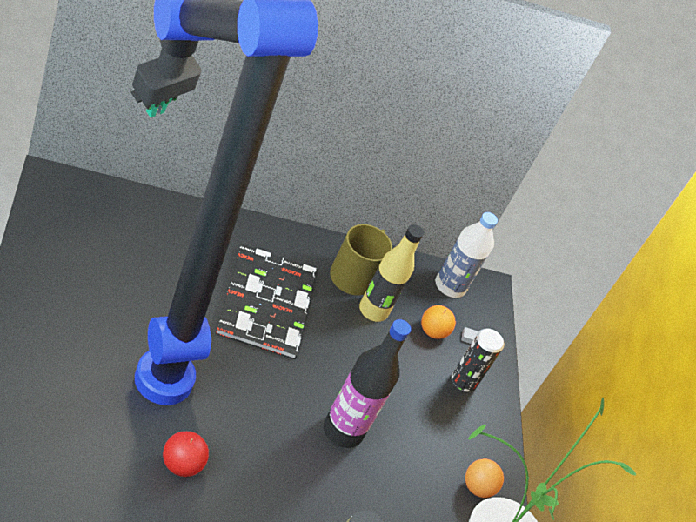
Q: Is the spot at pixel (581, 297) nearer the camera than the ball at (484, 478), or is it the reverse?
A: the ball at (484, 478)
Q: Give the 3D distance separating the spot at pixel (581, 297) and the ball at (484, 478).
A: 1.65 metres
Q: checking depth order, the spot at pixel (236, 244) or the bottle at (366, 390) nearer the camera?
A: the bottle at (366, 390)
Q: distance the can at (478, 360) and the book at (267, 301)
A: 0.40 metres
